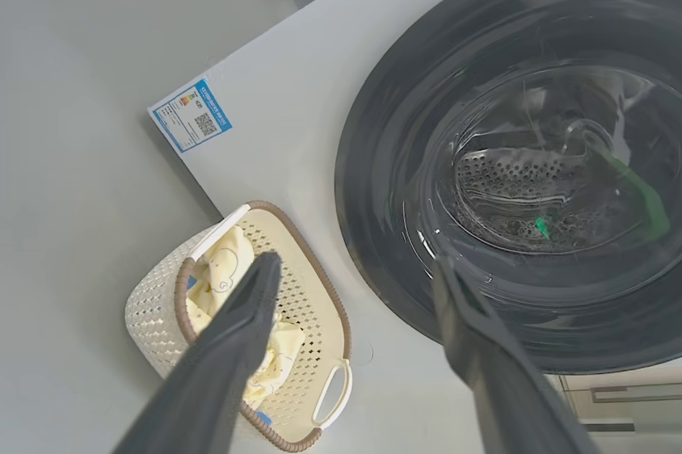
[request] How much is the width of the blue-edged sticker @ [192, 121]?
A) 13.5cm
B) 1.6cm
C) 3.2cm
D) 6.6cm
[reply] D
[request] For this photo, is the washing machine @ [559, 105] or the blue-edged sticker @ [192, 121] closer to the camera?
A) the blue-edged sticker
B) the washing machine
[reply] B
